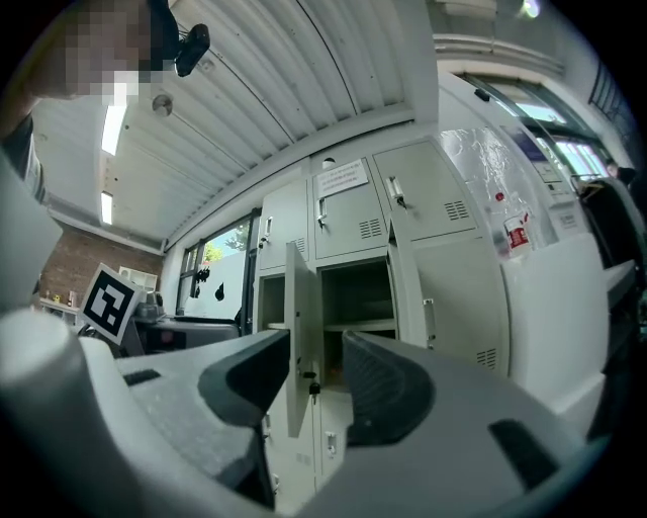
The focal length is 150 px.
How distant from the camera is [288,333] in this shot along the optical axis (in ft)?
0.324

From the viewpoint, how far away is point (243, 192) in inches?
71.04

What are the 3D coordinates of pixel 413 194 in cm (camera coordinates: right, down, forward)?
(33.1, -21.8, 44.9)

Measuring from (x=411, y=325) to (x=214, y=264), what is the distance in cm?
275.0

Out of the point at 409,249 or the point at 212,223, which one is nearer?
the point at 409,249

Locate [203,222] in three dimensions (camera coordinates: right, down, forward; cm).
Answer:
(-192.5, -62.5, 222.9)

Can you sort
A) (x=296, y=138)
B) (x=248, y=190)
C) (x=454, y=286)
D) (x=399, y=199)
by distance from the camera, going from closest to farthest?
1. (x=454, y=286)
2. (x=399, y=199)
3. (x=296, y=138)
4. (x=248, y=190)

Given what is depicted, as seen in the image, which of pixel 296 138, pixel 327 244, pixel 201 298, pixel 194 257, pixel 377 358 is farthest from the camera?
pixel 194 257

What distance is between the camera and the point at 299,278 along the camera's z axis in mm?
346

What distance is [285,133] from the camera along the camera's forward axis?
1.318 m

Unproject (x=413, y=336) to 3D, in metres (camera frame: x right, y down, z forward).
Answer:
(0.127, 0.102, 0.168)

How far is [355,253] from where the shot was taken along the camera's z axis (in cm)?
49.5

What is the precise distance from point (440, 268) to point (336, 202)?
431 millimetres

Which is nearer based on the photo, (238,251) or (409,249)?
(409,249)

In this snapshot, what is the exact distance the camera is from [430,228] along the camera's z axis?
40.2cm

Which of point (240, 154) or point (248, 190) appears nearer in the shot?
point (240, 154)

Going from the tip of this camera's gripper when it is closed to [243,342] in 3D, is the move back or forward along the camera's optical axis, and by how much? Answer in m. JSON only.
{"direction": "back", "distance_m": 0.034}

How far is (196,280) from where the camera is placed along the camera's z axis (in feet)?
7.991

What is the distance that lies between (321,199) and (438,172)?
0.463 metres

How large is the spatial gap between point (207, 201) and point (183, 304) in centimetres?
215.7

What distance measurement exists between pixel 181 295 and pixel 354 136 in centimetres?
409.8

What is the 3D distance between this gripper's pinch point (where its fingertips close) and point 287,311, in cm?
19.0

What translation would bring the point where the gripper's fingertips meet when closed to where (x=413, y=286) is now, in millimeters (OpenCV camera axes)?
(139, -15, 80)

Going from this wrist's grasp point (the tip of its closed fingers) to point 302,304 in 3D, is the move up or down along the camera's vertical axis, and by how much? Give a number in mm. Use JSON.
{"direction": "down", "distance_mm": 54}

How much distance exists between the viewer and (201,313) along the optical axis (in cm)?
136.0

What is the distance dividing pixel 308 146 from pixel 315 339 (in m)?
1.632

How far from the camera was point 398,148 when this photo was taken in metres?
0.517
